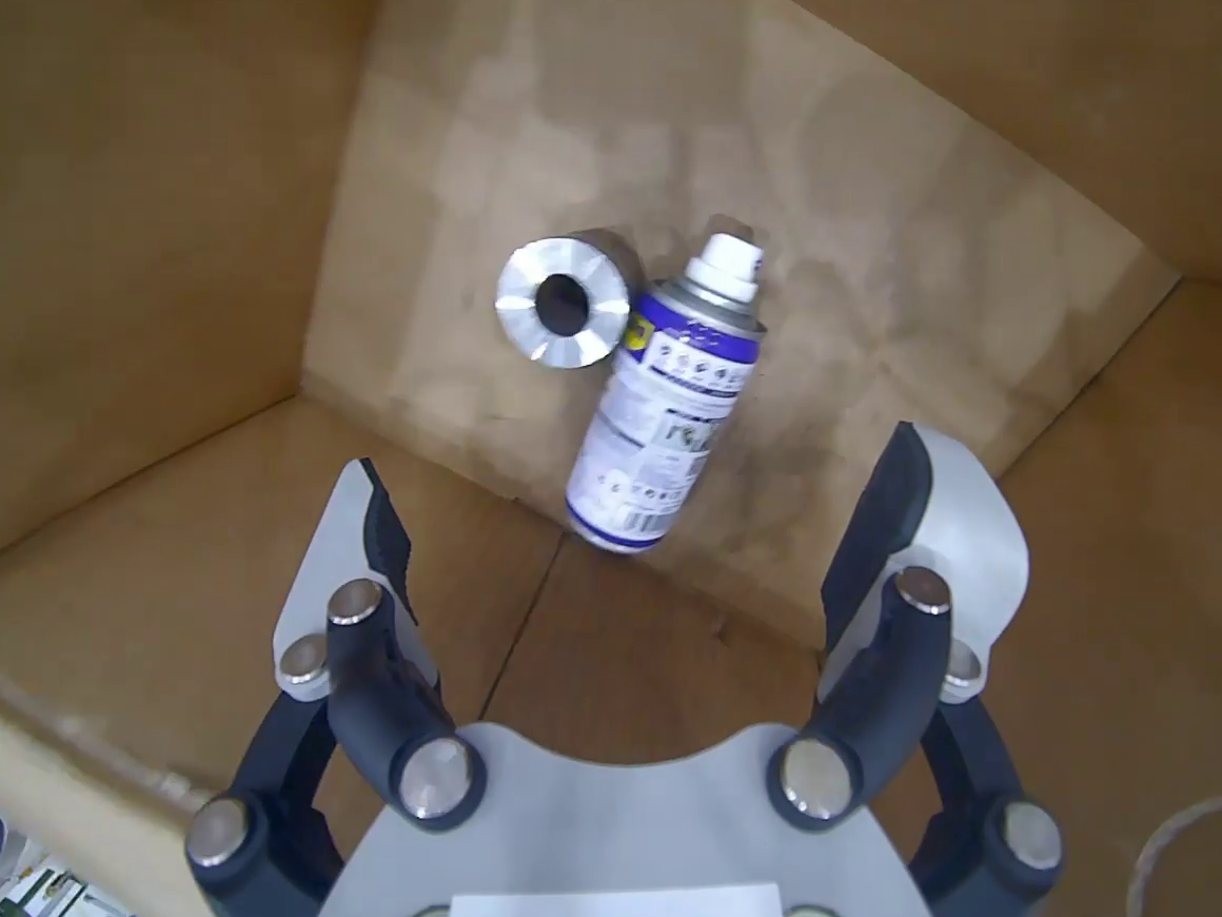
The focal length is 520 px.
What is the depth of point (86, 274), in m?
0.133
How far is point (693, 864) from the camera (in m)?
0.060
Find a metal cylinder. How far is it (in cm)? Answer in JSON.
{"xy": [565, 293], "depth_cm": 17.4}
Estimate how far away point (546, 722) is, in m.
0.180
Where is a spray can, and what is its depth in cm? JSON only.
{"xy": [687, 355], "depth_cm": 16.7}
